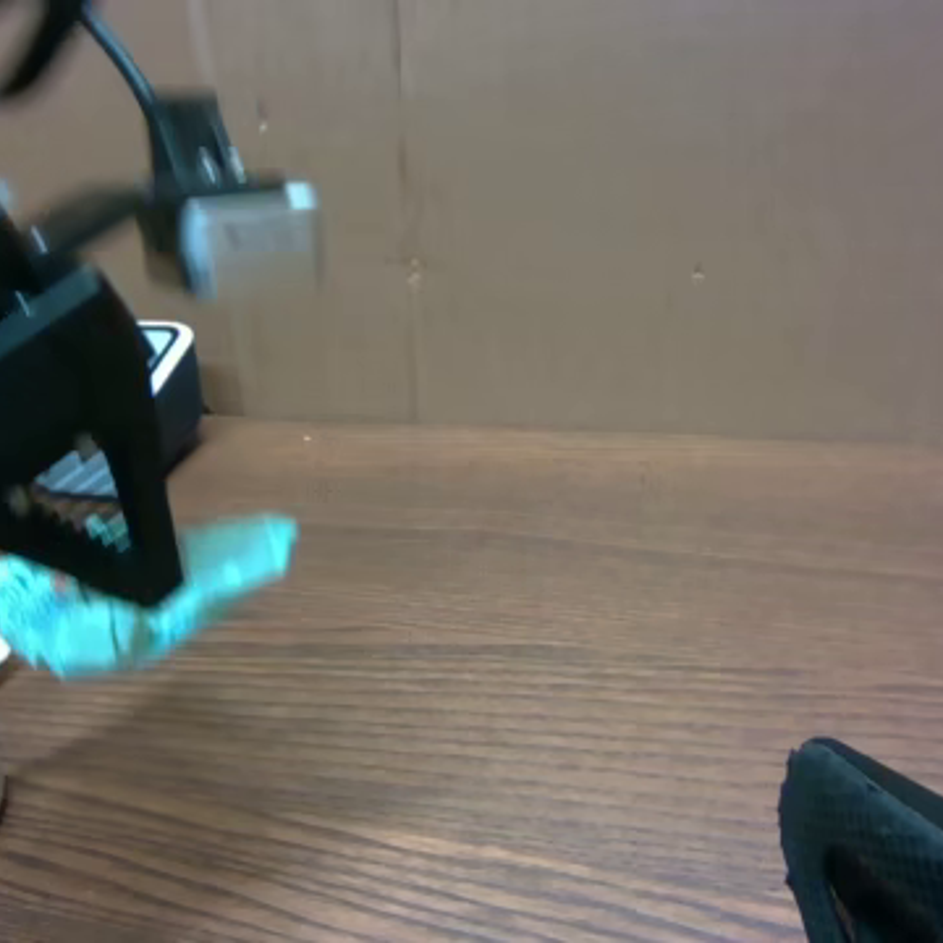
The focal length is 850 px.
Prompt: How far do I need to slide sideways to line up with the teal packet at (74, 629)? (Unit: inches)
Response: In the left-right direction, the teal packet at (74, 629) is displaced from the claw by 3.8 in left.

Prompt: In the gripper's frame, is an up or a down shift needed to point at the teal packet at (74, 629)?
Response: In the gripper frame, pointing straight at the teal packet at (74, 629) requires the gripper to move down.

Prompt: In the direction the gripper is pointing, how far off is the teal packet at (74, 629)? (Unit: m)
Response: The fingertips would come level with the teal packet at (74, 629) after a forward move of 0.148 m.

